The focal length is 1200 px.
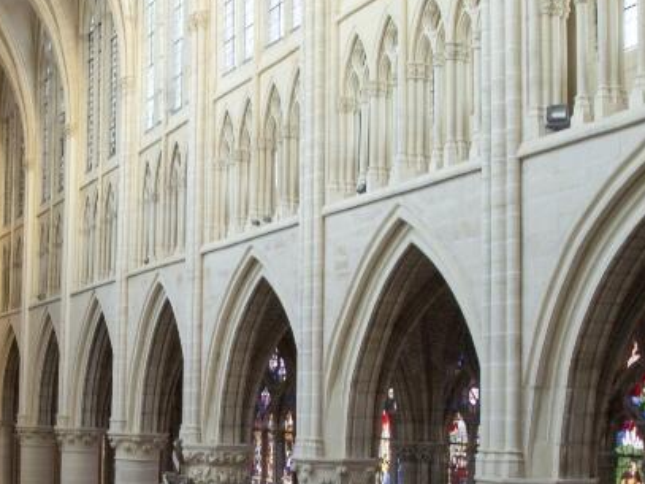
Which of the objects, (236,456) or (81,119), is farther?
(81,119)

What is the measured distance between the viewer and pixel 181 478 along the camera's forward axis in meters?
20.7

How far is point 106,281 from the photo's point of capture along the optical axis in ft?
84.9

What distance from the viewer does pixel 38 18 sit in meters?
31.4

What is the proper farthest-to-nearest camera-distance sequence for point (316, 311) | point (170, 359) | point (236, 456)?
1. point (170, 359)
2. point (236, 456)
3. point (316, 311)

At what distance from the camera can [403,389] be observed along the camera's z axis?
2238cm

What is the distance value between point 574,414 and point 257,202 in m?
7.89

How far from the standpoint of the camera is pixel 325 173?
16.7 m

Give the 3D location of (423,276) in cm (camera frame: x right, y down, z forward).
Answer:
(128, 46, 1574)

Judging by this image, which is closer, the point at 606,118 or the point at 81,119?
the point at 606,118

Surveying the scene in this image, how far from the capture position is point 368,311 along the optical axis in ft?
51.9

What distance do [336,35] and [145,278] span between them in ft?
27.7

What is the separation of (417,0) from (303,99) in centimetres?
252

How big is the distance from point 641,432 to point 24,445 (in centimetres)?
1757

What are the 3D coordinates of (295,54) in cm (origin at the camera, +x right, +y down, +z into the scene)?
(-43, -274, 1807)

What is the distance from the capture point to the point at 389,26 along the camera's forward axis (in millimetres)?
15903

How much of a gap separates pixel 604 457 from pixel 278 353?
34.8ft

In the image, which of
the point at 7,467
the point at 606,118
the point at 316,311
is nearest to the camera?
the point at 606,118

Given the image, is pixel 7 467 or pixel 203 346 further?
pixel 7 467

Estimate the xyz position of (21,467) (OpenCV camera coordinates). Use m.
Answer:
(-7.89, 5.90, 30.44)

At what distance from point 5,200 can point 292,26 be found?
2080 centimetres

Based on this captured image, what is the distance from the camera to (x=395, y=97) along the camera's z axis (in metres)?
15.6

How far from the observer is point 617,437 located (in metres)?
18.4
